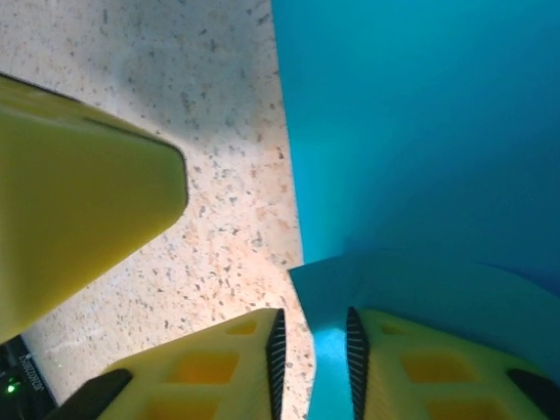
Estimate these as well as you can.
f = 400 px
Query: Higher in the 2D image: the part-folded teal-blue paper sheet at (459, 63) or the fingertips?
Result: the part-folded teal-blue paper sheet at (459, 63)
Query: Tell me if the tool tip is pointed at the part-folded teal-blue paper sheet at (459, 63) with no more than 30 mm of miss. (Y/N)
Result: N
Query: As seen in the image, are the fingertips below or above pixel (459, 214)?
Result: below
